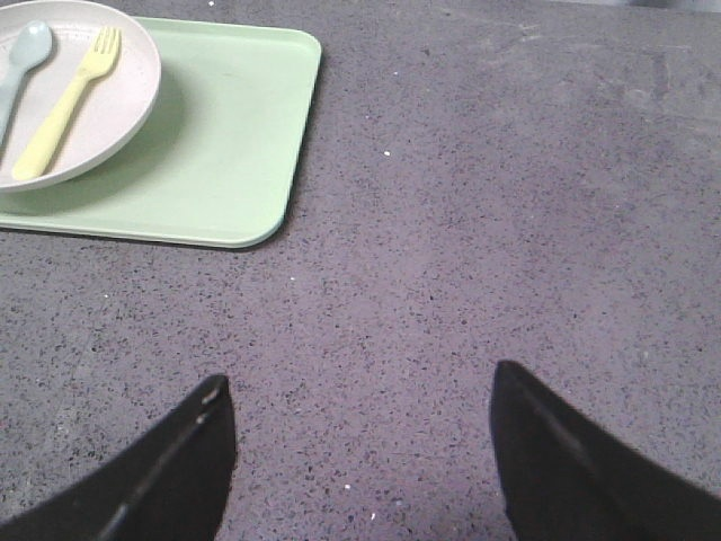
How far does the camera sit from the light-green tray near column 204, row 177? I'd estimate 43 cm.
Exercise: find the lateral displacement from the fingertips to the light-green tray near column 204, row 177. Should be 12 cm left.
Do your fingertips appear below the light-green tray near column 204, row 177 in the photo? Yes.
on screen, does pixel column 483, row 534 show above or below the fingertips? Pixel column 483, row 534 appears below the fingertips in the photo.
